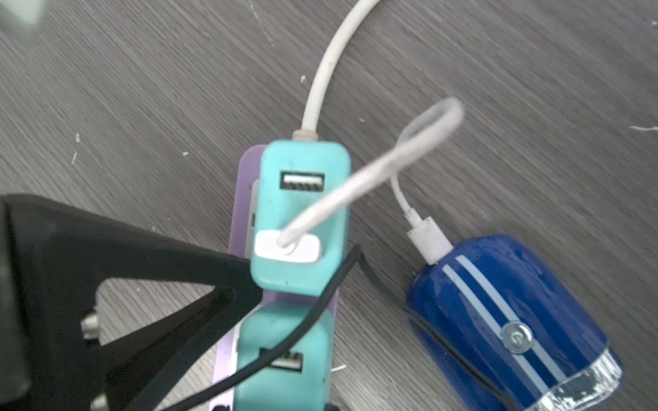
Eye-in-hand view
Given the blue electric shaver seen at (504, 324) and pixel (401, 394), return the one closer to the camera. The blue electric shaver seen at (504, 324).
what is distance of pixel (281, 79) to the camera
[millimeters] 174 mm.
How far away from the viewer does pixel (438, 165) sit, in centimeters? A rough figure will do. 17 cm.
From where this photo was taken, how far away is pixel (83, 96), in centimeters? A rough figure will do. 18 cm.
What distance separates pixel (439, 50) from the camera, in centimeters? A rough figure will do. 17 cm.
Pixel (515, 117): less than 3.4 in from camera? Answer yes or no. No.
